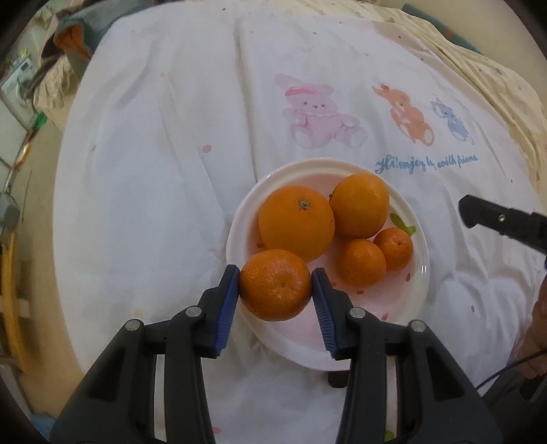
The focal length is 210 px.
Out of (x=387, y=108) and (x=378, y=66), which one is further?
(x=378, y=66)

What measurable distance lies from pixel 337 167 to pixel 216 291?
0.562 ft

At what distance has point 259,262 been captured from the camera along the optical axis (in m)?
0.110

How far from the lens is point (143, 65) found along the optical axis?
214 mm

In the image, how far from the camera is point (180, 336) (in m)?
0.060

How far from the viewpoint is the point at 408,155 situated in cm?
23.7

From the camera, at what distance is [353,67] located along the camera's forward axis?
30.5 centimetres

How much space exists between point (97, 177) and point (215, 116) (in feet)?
0.501

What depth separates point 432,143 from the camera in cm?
25.5

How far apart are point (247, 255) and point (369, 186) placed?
0.380ft

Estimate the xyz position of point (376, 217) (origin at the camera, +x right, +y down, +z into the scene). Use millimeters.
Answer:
(85, -1, 162)

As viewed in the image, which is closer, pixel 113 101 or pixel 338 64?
pixel 113 101

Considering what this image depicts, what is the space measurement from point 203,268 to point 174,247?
0.104 ft

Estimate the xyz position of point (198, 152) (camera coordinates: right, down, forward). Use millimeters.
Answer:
(-79, -70, 202)

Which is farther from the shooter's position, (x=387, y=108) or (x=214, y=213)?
(x=387, y=108)

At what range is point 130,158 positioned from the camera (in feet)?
0.588

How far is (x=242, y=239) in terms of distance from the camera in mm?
168

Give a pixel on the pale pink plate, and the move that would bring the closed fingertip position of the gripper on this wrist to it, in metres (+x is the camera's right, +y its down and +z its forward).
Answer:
(415,283), offset (0.141, 0.030, 0.038)
